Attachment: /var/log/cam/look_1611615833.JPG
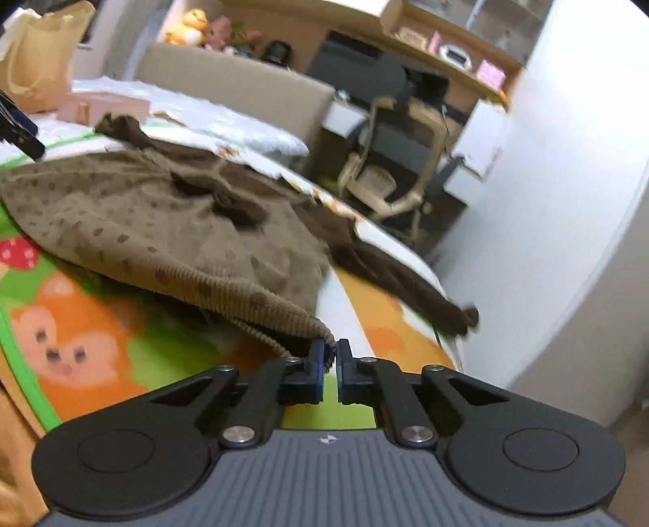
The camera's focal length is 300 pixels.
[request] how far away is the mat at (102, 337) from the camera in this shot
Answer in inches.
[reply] It's roughly 6.4 inches from the lens.
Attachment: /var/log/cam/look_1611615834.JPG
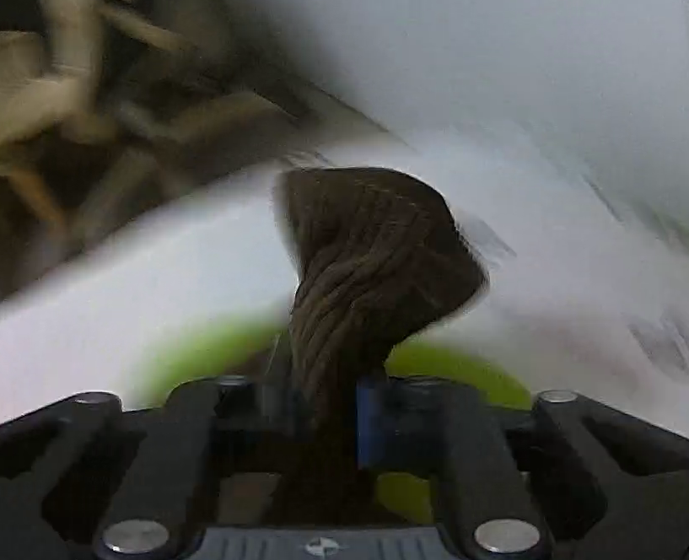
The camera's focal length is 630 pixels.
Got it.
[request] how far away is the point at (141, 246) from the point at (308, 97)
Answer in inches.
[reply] I get 45.6 inches.
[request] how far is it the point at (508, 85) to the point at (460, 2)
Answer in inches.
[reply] Approximately 4.3 inches.
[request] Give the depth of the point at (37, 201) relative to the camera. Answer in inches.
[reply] The depth is 54.9 inches.
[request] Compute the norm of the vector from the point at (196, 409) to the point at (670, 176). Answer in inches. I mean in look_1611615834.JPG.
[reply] 21.3 inches
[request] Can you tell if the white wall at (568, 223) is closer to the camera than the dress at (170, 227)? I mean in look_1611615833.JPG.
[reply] No
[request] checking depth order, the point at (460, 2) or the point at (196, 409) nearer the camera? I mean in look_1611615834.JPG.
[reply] The point at (196, 409) is closer to the camera.
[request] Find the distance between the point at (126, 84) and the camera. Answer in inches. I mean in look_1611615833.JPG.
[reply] I'd estimate 48.0 inches.
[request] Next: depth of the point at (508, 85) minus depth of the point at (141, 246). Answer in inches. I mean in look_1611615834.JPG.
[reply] 15.7 inches.
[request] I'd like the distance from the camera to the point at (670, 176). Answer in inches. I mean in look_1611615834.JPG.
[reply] Maybe 20.3 inches.
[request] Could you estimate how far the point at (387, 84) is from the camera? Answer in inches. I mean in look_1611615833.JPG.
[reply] 63.3 inches or so.
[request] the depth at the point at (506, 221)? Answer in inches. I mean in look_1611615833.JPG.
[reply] Looks like 39.3 inches.
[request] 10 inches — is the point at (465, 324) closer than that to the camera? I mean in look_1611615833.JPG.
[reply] No
